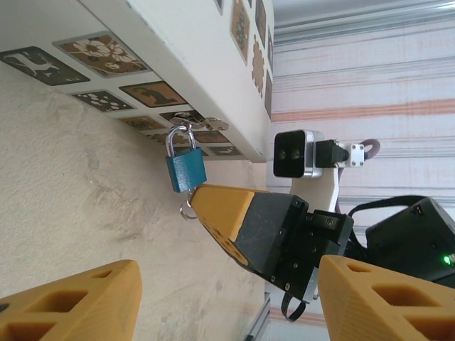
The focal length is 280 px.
Q: If the jaws kept going straight ahead, would they pass within 4 cm of the padlock seen at x=187, y=170? Return a boolean.
A: True
Q: Along the approach direction, how far is the padlock seen at x=187, y=170 past the fingertips?
A: 9.3 cm
